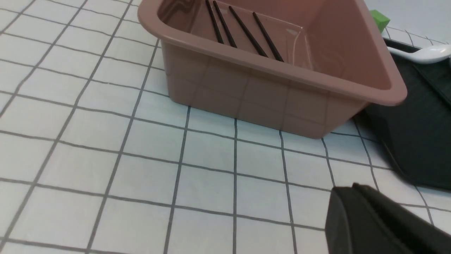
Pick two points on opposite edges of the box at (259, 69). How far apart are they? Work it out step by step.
Real size ≈ 20.3 cm
Endpoints: (165, 69), (397, 69)
Size in pixels = 397 − 165 = 232 px
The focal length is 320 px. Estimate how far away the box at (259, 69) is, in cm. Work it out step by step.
Depth = focal length × real size ÷ size in pixels = 320 × 20.3 ÷ 232 = 28.0 cm
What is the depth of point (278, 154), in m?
0.297
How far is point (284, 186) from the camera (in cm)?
27.4
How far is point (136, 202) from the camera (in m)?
0.227
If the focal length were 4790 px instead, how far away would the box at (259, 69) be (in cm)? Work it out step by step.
Depth = focal length × real size ÷ size in pixels = 4790 × 20.3 ÷ 232 = 419.1 cm
